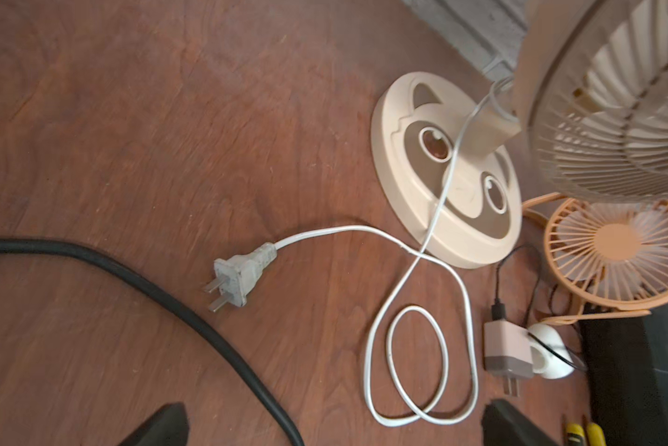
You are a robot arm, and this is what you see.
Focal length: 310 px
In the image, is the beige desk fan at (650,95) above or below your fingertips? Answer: Above
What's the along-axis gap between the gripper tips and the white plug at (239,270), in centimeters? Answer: 8.9 centimeters
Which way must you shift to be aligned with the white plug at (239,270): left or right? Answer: Left
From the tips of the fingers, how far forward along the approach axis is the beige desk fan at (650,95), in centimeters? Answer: 12.0 centimeters
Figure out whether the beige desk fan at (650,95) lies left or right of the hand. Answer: Right
